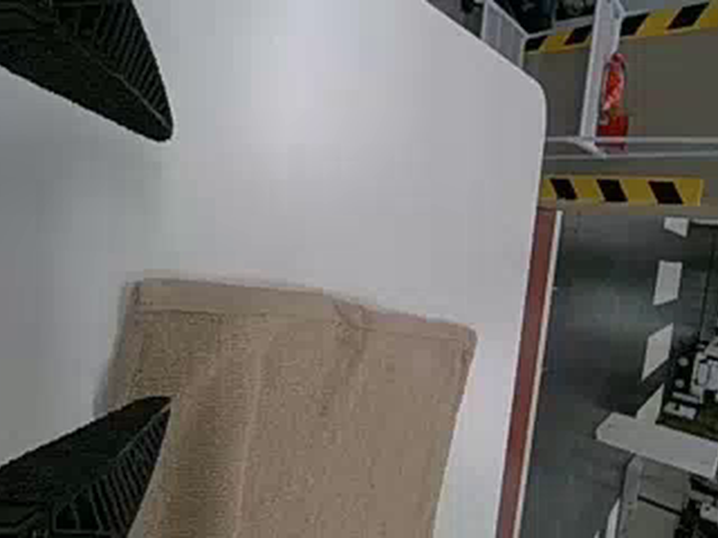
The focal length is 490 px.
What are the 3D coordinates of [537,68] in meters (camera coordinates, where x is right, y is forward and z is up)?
(0.775, 2.080, 0.873)

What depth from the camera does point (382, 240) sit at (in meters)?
0.349

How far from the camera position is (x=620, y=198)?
190.1 centimetres

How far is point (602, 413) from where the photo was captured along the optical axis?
4430 millimetres

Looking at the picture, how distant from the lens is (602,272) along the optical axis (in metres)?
3.863

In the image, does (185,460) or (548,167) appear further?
(548,167)

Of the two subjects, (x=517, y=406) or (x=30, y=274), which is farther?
(x=517, y=406)

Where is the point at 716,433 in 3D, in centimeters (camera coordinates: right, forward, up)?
(556.4, 737.6, -256.5)

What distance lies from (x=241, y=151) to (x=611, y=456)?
19.008ft

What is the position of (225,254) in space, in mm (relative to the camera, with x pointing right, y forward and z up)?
(-69, 253, 8)

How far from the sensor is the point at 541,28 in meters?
2.101

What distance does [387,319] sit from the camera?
1.189 feet

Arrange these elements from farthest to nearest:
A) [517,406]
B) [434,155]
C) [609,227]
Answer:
[609,227] → [517,406] → [434,155]

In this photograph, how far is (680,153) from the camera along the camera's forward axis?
1.661 metres

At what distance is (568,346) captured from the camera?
3410 millimetres

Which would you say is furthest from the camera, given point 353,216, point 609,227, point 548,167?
point 609,227

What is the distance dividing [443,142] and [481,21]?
185.3cm

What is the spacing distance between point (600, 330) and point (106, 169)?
4.426 m

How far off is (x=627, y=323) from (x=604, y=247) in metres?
1.435

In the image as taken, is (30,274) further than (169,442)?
No

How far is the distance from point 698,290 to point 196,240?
10.820 meters

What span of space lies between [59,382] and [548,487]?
3901mm

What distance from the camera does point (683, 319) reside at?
780.7 cm
